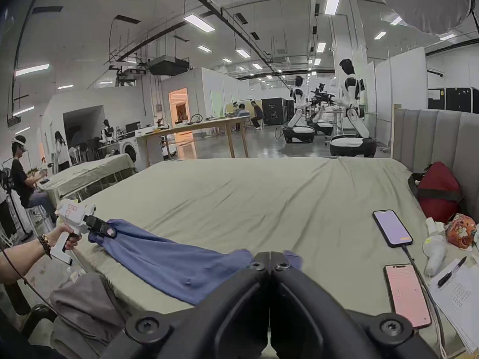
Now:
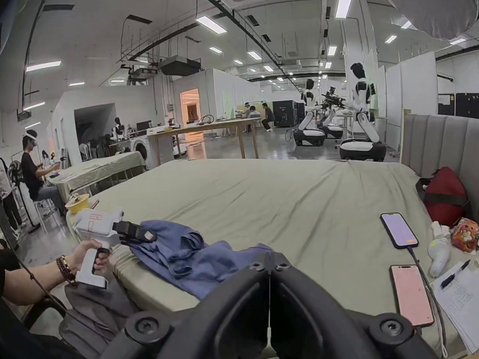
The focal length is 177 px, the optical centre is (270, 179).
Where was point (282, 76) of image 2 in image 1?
[271, 74]
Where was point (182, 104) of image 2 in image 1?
[170, 104]
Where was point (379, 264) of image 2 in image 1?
[373, 263]
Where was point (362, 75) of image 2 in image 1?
[351, 71]
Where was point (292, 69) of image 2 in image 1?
[281, 67]
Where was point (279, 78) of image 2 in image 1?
[268, 76]
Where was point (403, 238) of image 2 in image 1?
[397, 236]
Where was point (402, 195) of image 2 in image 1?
[395, 191]
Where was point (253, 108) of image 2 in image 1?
[242, 106]
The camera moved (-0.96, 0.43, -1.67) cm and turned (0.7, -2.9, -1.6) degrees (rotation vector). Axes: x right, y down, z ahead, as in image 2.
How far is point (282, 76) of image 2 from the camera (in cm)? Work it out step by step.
In image 1: (271, 74)
Lens distortion: too large to triangulate
Depth by eye ≈ 759.4 cm
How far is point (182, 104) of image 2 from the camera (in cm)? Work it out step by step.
In image 1: (170, 104)
Lens distortion: too large to triangulate
Depth by eye ≈ 700.9 cm
